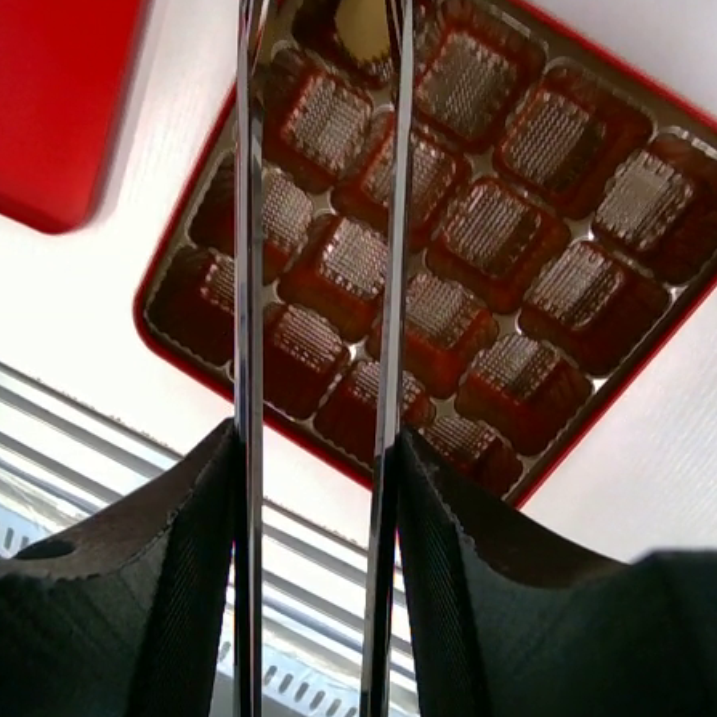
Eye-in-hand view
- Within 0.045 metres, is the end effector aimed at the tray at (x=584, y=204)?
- no
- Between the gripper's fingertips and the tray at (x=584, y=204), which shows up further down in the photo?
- In the photo, the gripper's fingertips appear further down.
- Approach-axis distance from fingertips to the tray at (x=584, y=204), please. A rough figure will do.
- It's 5 inches.
